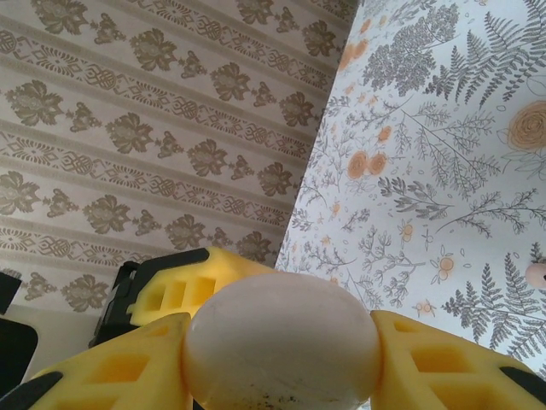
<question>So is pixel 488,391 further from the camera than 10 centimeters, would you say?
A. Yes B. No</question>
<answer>B</answer>
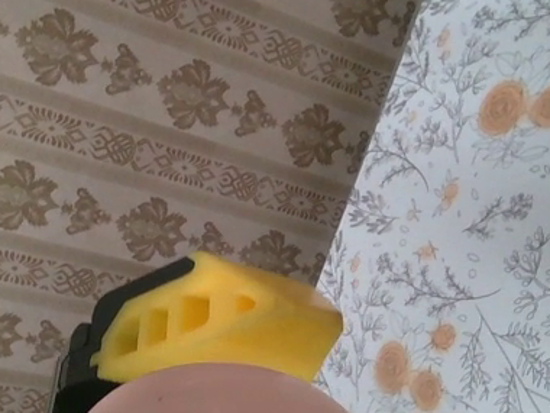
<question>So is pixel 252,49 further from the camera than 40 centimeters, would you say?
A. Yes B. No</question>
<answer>A</answer>
